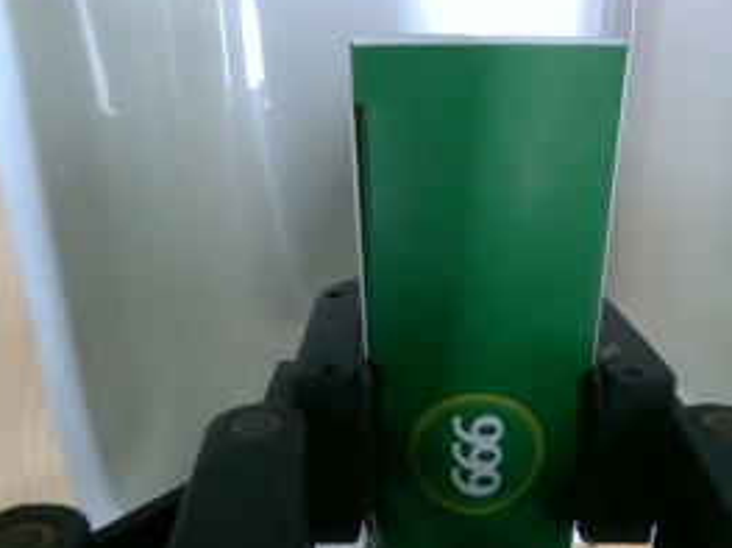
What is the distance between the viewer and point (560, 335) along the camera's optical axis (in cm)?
7.7

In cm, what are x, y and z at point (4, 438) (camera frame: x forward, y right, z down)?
(25.9, -15.1, 6.9)

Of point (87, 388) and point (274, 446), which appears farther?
point (87, 388)

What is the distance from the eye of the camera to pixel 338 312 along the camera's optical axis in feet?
0.32

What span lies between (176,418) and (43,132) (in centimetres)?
17.1

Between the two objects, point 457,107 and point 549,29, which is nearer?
point 457,107

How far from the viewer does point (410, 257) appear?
76 mm

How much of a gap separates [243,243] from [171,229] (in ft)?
0.09

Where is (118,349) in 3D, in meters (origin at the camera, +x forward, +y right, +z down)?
(0.130, -0.052, 0.016)

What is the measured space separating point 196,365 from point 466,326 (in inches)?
7.70

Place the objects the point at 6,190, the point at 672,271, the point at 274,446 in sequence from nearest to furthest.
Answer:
the point at 274,446 → the point at 6,190 → the point at 672,271

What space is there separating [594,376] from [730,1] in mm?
147

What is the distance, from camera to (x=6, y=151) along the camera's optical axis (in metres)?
0.10

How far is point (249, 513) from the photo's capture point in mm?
58

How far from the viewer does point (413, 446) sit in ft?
0.27

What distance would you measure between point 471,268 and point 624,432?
0.095 ft

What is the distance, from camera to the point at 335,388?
7.6cm

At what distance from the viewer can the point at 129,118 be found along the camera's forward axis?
0.688 feet

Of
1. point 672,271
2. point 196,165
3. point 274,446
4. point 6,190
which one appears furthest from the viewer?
point 196,165

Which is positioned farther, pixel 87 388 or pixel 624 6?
pixel 624 6

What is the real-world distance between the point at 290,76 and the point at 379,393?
0.549 ft

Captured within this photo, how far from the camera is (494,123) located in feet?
0.23

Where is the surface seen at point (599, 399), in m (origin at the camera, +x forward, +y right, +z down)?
(0.076, 0.030, 0.016)
